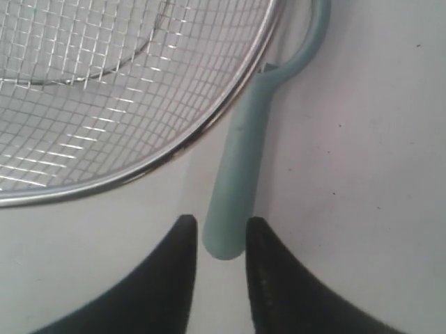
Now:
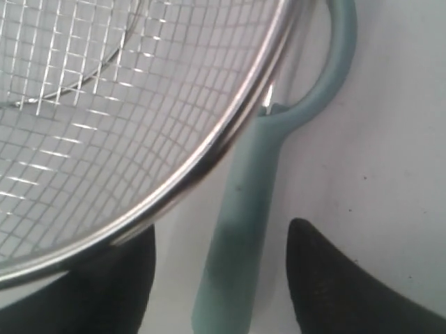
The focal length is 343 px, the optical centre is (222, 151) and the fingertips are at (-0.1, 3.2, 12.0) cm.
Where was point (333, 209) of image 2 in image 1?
[314, 150]
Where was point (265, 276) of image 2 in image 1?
[260, 204]
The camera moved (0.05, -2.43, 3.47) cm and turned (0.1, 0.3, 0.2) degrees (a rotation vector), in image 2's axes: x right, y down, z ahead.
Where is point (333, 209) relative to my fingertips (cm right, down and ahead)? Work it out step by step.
Match in image 1: (314, 150)
Lens distortion: small
With the camera's turn undone = (314, 150) rotated by (-0.1, -0.3, -0.2) degrees = (312, 150)
Parallax in y = 150 - 209 = -59 px
Pixels from centre = 150 - 151 = -1 px
Depth = (focal length · move down - pixels from centre · move ahead) / parallax = (343 · (-2.43) - (-1) · 3.47) / (-59) = (-833.49 - (-3.47)) / (-59) = -830.02 / (-59) = 14.1 cm
Right of the camera = (x - centre x) · depth / focal length = (333 - 222) · 14.1 / 343 = 4.6 cm
Down from the camera = (y - centre y) · depth / focal length = (209 - 151) · 14.1 / 343 = 2.4 cm
Offset = (right, down, depth) - fingertips = (4.6, 2.4, 14.1) - (-0.1, 3.2, 12.0) = (4.7, -0.8, 2.1) cm
Would the fingertips close on that exact spot? no
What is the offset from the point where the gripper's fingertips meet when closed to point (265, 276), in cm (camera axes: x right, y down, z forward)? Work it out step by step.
Match in image 1: (260, 204)
Lens distortion: small
With the camera's turn undone = (260, 204) rotated by (-0.1, -0.3, -0.2) degrees = (258, 204)
Parallax in y = 204 - 276 = -72 px
Pixels from centre = 204 - 151 = 53 px
Depth = (focal length · move down - pixels from centre · move ahead) / parallax = (343 · (-2.43) - 53 · 3.47) / (-72) = (-833.49 - 183.91) / (-72) = -1017.4 / (-72) = 14.1 cm
Right of the camera = (x - centre x) · depth / focal length = (265 - 222) · 14.1 / 343 = 1.8 cm
Down from the camera = (y - centre y) · depth / focal length = (276 - 151) · 14.1 / 343 = 5.1 cm
Offset = (right, down, depth) - fingertips = (1.8, 5.1, 14.1) - (-0.1, 3.2, 12.0) = (1.9, 1.9, 2.1) cm
Would the fingertips close on that exact spot? no
